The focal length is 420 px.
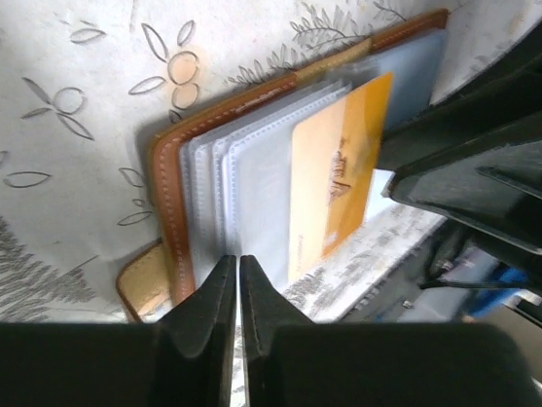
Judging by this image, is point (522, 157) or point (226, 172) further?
point (522, 157)

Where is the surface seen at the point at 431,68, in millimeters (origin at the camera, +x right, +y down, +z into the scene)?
(73, -61, 194)

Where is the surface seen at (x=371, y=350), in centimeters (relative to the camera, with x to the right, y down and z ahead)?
(0.8, 1.1, 3.3)

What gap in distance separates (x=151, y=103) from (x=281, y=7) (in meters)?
0.050

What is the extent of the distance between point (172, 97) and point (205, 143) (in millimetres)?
15

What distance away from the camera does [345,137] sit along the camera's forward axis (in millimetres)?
164

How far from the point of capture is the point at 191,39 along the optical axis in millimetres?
107

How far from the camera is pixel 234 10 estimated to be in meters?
0.113

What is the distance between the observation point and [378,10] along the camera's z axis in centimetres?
16.0

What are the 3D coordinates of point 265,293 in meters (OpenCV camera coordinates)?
(-0.002, 0.022, 0.103)

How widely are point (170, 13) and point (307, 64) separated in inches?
2.33

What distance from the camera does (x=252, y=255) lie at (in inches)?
5.59

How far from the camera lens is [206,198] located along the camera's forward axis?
0.129m

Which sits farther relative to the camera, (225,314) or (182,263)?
(182,263)

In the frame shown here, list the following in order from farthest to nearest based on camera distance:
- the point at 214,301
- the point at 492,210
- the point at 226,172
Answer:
the point at 492,210 → the point at 226,172 → the point at 214,301

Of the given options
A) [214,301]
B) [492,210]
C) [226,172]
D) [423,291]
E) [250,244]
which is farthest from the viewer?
[423,291]

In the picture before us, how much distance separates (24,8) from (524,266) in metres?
0.463

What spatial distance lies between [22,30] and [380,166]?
154 millimetres

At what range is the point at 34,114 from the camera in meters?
0.088

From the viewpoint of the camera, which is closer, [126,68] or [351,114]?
[126,68]

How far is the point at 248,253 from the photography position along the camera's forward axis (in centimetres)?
15.3

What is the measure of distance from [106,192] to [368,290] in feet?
0.885

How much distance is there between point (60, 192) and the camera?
4.01 inches
